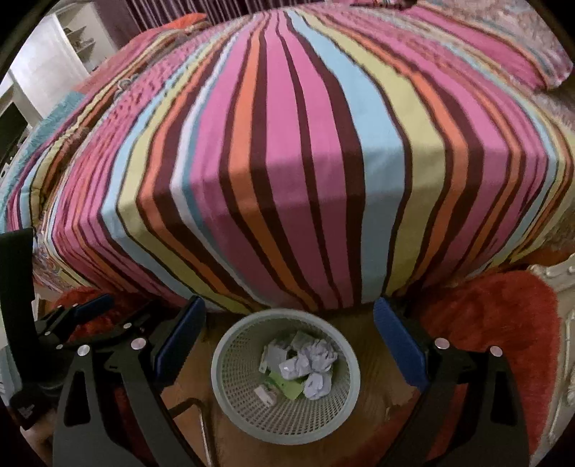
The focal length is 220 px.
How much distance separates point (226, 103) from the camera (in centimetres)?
18.3

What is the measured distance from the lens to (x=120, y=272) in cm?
26.2

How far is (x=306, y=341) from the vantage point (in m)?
0.435

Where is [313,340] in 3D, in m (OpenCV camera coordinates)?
(0.049, 0.223, 0.433)

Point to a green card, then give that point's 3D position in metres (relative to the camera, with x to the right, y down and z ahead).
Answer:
(288, 386), at (-0.006, 0.333, 0.406)

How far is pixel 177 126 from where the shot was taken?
0.187 metres

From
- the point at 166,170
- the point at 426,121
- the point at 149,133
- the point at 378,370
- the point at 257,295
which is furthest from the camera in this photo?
the point at 378,370

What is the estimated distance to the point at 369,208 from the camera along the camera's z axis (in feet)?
0.549

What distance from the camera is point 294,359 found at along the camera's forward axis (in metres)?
0.392

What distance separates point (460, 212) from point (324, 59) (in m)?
0.227

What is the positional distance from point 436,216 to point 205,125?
0.231 meters

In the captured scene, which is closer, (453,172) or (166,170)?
(453,172)

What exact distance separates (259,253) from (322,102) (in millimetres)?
153

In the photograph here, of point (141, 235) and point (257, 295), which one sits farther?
point (257, 295)

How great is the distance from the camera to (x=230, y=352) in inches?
13.81

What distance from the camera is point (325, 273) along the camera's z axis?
256 millimetres

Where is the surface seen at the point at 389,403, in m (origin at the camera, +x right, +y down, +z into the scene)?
(0.244, 0.414, 0.386)

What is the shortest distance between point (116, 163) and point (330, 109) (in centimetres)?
25.3

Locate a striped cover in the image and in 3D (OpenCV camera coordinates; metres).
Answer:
(306, 162), at (0.010, -0.051, 0.146)
